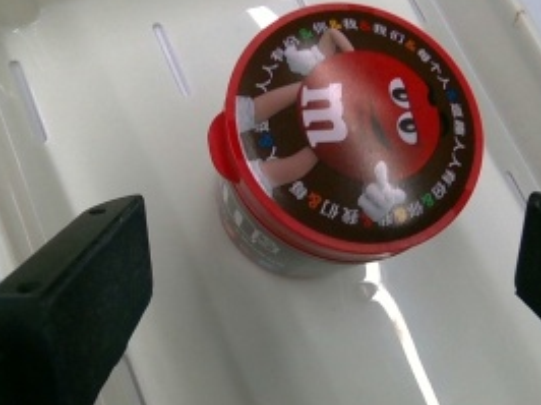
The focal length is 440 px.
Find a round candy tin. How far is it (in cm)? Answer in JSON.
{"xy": [346, 133], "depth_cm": 10.2}
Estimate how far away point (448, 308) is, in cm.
18.2
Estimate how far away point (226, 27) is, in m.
0.193
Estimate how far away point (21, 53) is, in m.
0.171
